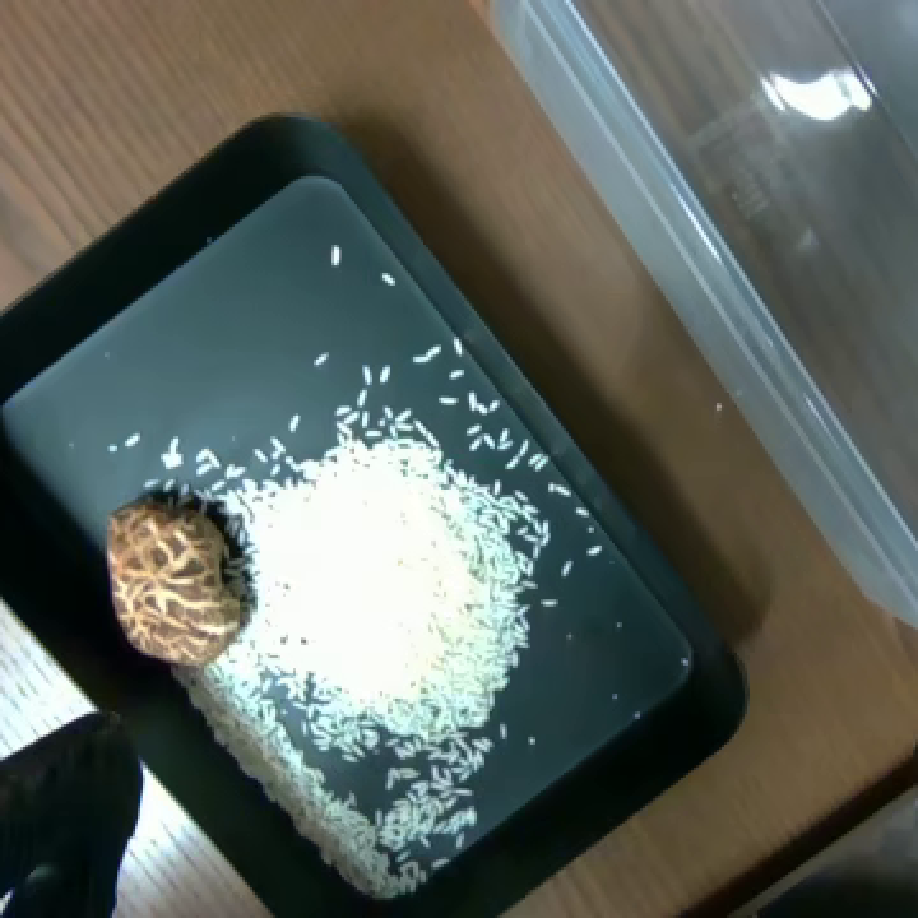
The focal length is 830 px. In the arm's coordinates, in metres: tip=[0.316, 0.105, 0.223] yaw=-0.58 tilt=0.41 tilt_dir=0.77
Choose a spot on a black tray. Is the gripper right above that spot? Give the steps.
Black tray: pixel (19, 416)
Where the gripper would land: (472, 514)
Offset right in the picture: about -0.172 m
Offset up in the picture: about 0.037 m
Picture right, in the arm's axes = (cos(yaw), sin(yaw)) = (cos(-0.58), sin(-0.58)) = (0.836, -0.548)
Picture up, in the arm's axes = (-sin(yaw), cos(yaw)) = (0.548, 0.836)
Move = offset right * picture right + offset up * picture up = -0.172 * (0.836, -0.548) + 0.037 * (0.548, 0.836) = (-0.124, 0.125) m
New position = tip + move = (0.316, 0.105) + (-0.124, 0.125) = (0.192, 0.230) m
Distance to move = sqrt((-0.124)^2 + 0.125^2) = 0.176 m
Lined up (within 0.02 m)? 0.176 >= 0.02, so no
